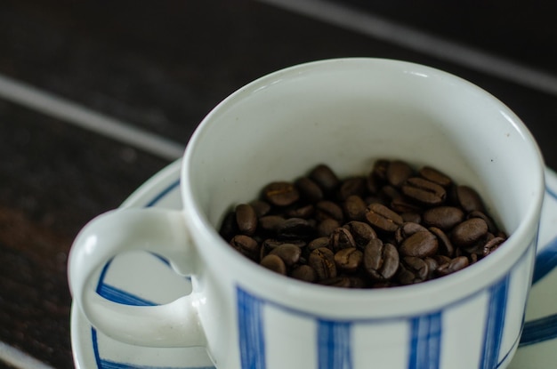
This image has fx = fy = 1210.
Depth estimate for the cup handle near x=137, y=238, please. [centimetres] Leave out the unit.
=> 26.4
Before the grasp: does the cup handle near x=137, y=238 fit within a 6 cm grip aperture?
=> Yes.
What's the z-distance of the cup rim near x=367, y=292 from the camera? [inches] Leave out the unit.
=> 9.7
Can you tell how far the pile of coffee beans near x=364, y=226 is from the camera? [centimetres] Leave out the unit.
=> 29.4
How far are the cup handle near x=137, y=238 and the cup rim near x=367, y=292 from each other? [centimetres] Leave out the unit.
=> 5.3
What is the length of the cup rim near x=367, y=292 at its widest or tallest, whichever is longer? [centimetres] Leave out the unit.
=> 7.4
